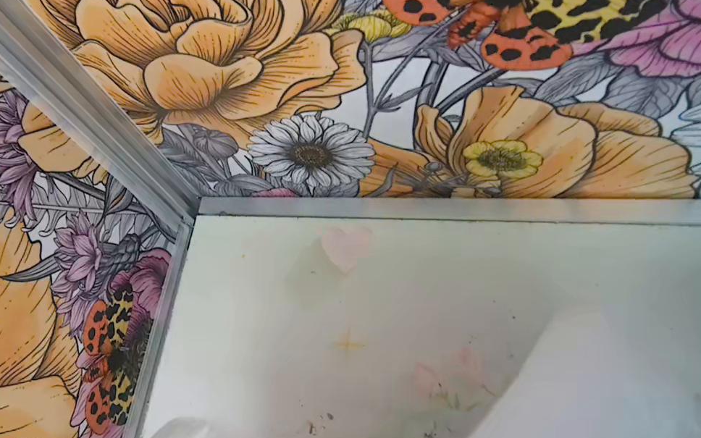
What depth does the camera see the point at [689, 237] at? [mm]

469 millimetres from the camera.

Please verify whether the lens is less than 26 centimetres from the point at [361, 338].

No.

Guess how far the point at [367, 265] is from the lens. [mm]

508 millimetres.

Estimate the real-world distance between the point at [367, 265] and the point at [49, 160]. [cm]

Best guess: 32.5 centimetres.

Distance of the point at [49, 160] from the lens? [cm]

Its depth is about 40.7 centimetres.

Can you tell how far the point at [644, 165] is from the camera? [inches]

Looks like 18.2 inches.

